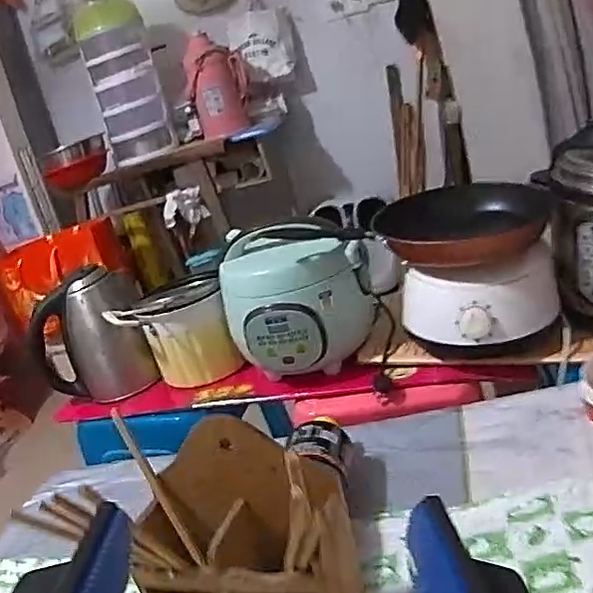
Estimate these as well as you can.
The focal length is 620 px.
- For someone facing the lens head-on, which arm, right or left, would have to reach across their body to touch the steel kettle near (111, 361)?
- Left
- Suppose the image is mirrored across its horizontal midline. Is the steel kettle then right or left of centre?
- Left
